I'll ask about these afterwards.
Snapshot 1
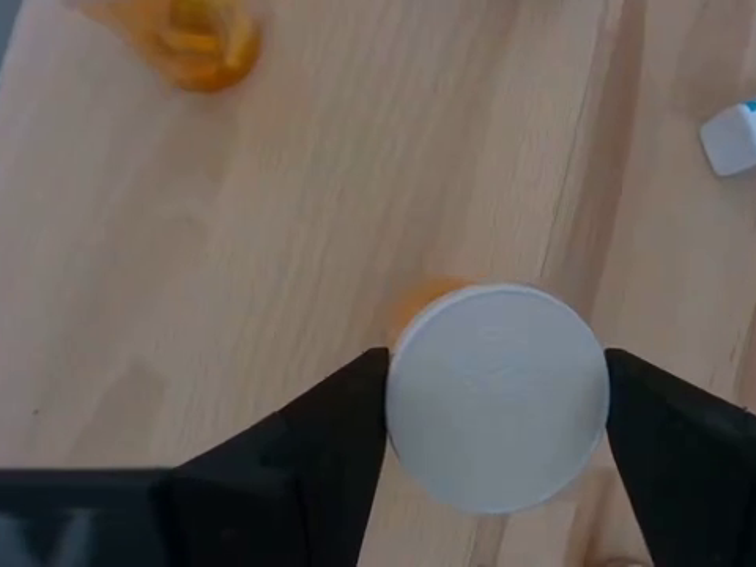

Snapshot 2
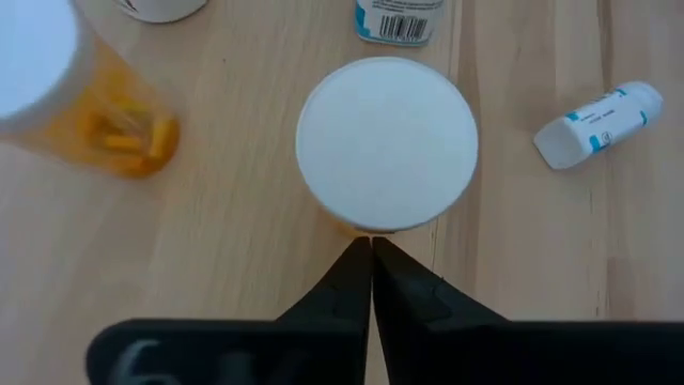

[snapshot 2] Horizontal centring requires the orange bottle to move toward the right.
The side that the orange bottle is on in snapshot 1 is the left.
